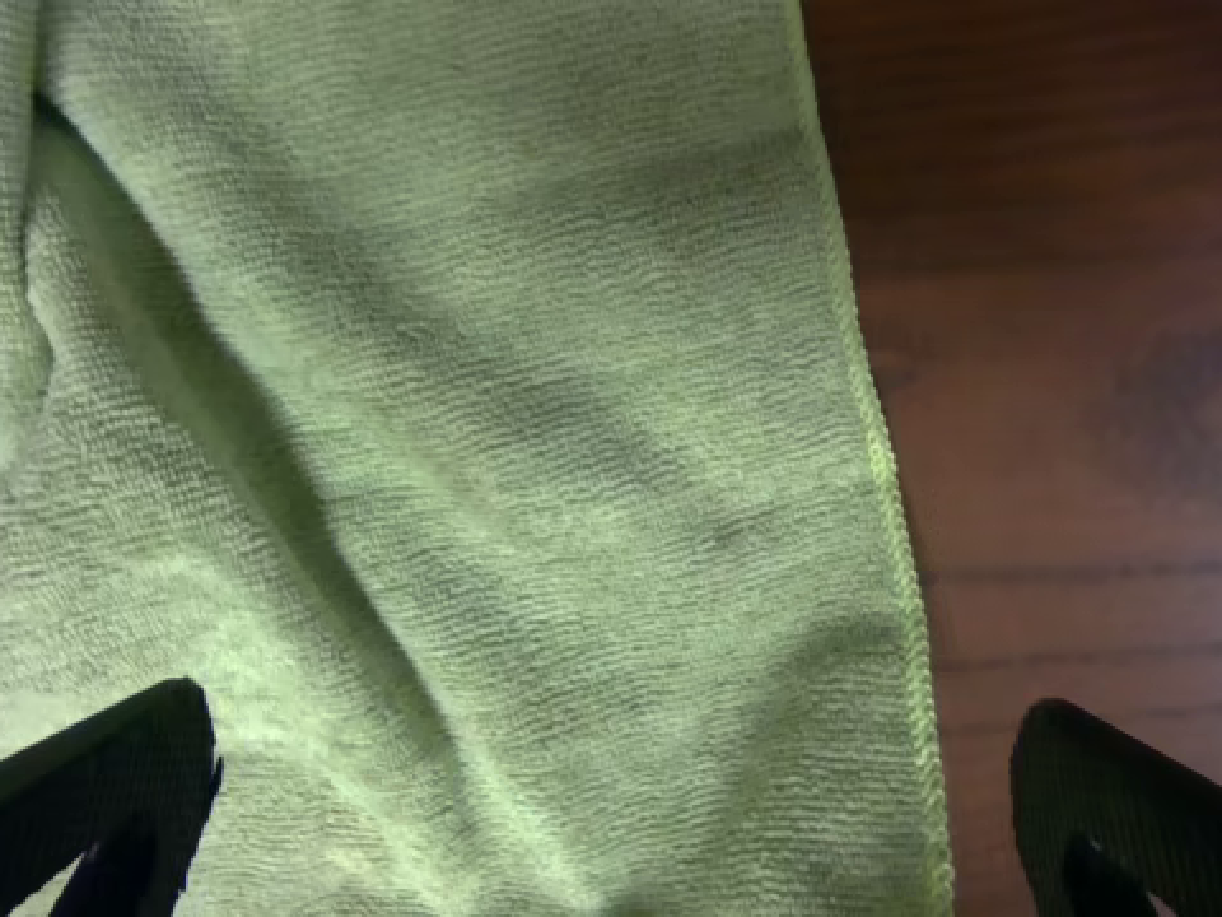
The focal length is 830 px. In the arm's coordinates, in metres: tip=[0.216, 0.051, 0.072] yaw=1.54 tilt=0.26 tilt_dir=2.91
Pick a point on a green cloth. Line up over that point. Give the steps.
Green cloth: at (342, 403)
Where the gripper would land: (589, 545)
Gap right in the image ≈ -0.051 m
Gap up in the image ≈ 0.031 m
Image right, in the arm's axes = (cos(yaw), sin(yaw)) = (cos(1.54), sin(1.54)) = (0.031, 1.000)
Image up, in the arm's axes = (-sin(yaw), cos(yaw)) = (-1.000, 0.031)
Move = gap right × image right + gap up × image up = -0.051 × (0.031, 1.000) + 0.031 × (-1.000, 0.031) = (-0.033, -0.050) m
Target = tip + move = (0.216, 0.051) + (-0.033, -0.050) = (0.183, 0.001) m
Distance to move = √((-0.033)² + (-0.050)²) = 0.060 m
Lined up to begin with (within 0.02 m)? 0.060 ≥ 0.02, so no
